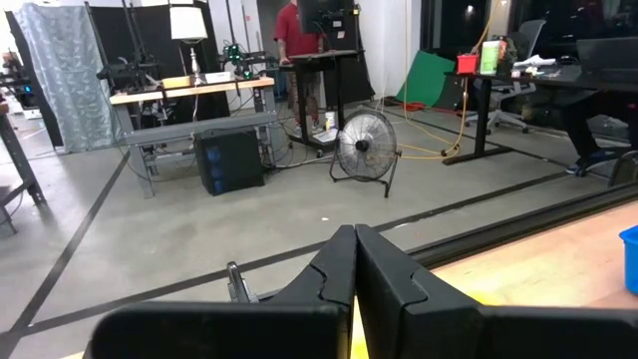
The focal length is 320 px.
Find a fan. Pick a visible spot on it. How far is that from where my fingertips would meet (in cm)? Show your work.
Where the fingertips would meet: pixel (351, 239), depth ≈ 11.0 cm
Fan: pixel (366, 154), depth ≈ 232.9 cm
Forward = object depth - fingertip depth = 232.9 - 11.0 = 221.9 cm
Right of the fingertips ≈ 31.0 cm
Down from the fingertips ≈ -22.8 cm
Straight-line distance = sqrt(forward^2 + right^2 + down^2) = sqrt(221.9^2 + 31.0^2 + (-22.8)^2) = 225.2 cm
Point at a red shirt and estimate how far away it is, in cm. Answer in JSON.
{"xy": [302, 43], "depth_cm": 308.3}
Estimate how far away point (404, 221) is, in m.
1.97
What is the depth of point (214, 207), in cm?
236.1
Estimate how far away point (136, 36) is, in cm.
280.6
